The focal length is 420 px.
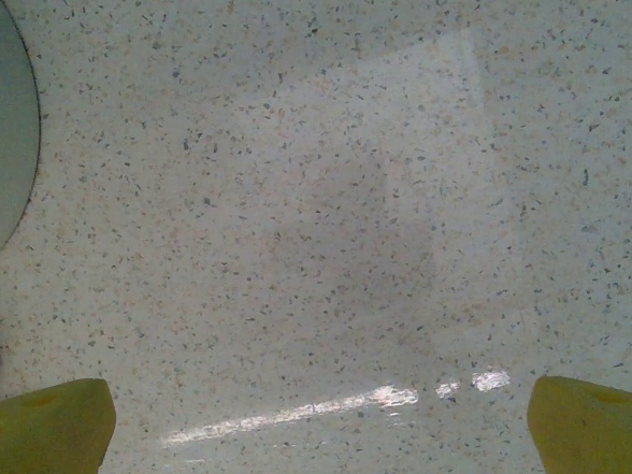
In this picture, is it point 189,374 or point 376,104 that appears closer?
point 376,104

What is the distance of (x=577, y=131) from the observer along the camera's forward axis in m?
0.203

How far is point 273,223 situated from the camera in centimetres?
22.2

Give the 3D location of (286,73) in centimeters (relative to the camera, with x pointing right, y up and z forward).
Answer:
(-1.5, 8.2, 21.2)

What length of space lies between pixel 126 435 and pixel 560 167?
0.282m

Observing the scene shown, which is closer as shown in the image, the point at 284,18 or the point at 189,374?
the point at 284,18

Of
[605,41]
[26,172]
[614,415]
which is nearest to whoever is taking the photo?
[614,415]

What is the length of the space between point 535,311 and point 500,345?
0.025m

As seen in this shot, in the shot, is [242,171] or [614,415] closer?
[614,415]

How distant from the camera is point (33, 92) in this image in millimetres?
222

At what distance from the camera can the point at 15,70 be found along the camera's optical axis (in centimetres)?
21.0

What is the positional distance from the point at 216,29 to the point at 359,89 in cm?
7.9

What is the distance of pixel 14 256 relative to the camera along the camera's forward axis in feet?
0.785

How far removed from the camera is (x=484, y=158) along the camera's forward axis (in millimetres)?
208

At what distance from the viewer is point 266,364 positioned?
23.3cm

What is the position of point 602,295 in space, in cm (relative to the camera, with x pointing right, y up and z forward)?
(14.5, -2.9, 21.1)

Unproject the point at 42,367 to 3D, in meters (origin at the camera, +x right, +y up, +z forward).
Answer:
(-0.163, -0.078, 0.246)

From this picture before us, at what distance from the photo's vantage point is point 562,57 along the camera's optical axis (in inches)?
7.85

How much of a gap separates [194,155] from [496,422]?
0.708ft

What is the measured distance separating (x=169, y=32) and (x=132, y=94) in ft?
0.121

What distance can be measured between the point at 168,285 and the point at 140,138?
0.081m

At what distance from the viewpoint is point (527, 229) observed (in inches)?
8.29

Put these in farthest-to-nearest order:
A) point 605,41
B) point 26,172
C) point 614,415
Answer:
point 26,172
point 605,41
point 614,415
